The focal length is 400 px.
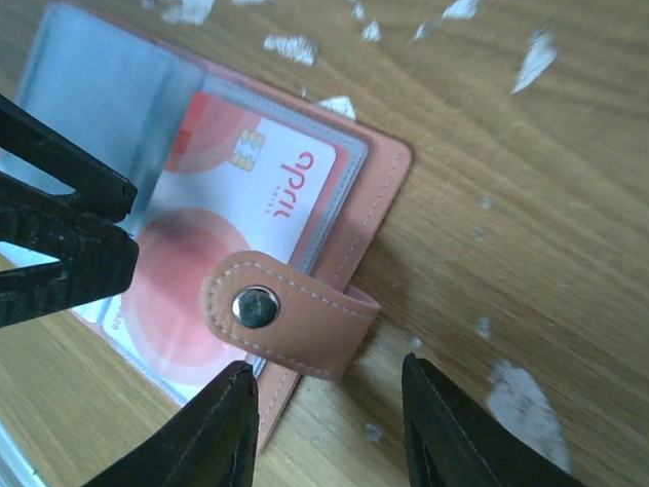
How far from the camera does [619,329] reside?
90 mm

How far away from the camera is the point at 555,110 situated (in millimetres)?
96

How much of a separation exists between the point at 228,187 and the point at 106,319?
0.064m

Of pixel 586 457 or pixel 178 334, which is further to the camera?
pixel 178 334

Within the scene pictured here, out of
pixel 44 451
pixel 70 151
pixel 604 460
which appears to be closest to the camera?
pixel 604 460

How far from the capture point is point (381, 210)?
0.361 feet

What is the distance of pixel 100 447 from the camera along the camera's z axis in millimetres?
148

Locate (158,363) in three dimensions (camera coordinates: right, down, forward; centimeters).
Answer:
(-5.2, 3.8, 12.6)

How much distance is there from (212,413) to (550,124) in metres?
0.099

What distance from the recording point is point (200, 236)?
0.122m

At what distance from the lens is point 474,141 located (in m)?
0.103

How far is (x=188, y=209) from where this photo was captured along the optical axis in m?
0.124

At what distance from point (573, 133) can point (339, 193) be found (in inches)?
2.29

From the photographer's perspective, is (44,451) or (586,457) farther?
(44,451)

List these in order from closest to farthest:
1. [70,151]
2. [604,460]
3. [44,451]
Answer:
1. [604,460]
2. [70,151]
3. [44,451]

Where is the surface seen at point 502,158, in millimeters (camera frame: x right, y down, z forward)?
(45, -21, 100)

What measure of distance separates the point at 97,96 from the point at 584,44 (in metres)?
0.148

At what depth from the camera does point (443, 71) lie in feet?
0.349

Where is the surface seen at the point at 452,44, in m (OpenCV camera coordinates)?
(0.034, -0.053, 0.106)

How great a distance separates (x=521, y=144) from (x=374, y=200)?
39 millimetres

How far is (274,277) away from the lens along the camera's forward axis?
0.086 metres

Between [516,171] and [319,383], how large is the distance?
0.257 ft

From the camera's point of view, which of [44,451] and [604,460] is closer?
[604,460]
